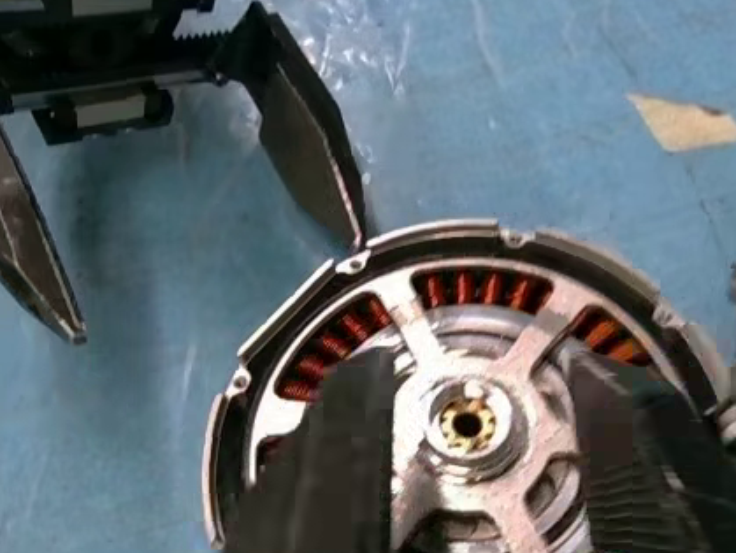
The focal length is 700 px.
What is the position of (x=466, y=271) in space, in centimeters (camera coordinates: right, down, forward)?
(2.0, -0.1, 13.8)

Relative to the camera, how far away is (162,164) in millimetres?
218

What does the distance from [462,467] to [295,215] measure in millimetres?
100

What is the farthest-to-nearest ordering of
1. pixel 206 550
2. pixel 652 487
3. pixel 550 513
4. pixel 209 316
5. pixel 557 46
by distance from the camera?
pixel 557 46 > pixel 209 316 > pixel 206 550 > pixel 550 513 > pixel 652 487

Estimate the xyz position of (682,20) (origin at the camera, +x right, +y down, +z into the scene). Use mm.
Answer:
(105, -86, 229)

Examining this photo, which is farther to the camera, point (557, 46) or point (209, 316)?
point (557, 46)

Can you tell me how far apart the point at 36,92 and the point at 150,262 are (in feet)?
0.169

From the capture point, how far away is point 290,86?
0.177 m

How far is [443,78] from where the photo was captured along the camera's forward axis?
0.227 m

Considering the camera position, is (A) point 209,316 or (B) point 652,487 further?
(A) point 209,316

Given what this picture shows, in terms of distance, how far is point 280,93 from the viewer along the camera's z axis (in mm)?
183

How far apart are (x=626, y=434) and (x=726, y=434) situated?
0.039 metres

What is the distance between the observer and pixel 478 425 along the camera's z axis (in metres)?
0.125

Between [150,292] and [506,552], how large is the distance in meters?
0.120

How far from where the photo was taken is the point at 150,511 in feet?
0.500

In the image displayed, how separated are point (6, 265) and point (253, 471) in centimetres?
6.1

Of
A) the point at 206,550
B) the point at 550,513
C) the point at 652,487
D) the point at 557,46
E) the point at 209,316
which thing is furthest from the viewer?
the point at 557,46

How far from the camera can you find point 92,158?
8.81 inches

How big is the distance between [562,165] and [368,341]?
0.302 feet

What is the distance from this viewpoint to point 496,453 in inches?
4.70

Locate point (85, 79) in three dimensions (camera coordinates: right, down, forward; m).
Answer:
(-0.071, -0.049, 0.177)

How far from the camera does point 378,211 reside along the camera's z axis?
7.68 inches

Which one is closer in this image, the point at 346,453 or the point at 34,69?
the point at 346,453
